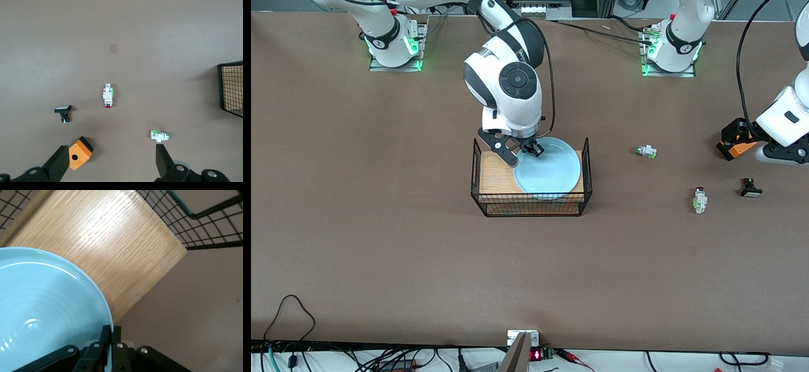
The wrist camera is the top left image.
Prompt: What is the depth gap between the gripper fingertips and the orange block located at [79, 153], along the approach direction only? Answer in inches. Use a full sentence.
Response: The fingertips would come level with the orange block located at [79, 153] after a forward move of 12.7 inches.

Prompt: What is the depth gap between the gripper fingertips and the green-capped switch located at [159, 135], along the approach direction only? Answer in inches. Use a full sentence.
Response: The fingertips would come level with the green-capped switch located at [159, 135] after a forward move of 13.1 inches.

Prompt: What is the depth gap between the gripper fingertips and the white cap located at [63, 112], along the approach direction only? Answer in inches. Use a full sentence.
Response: The fingertips would come level with the white cap located at [63, 112] after a forward move of 13.8 inches.

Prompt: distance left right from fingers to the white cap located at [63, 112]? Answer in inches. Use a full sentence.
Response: The left/right gap between the gripper fingers and the white cap located at [63, 112] measures 7.9 inches to the left.

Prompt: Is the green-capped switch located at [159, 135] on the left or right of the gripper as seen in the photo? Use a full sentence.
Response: Measured against the claw, the green-capped switch located at [159, 135] lies right.

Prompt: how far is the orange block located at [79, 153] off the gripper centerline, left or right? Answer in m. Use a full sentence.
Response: For the fingers to line up with the orange block located at [79, 153], the hand should shift 0.137 meters to the left.

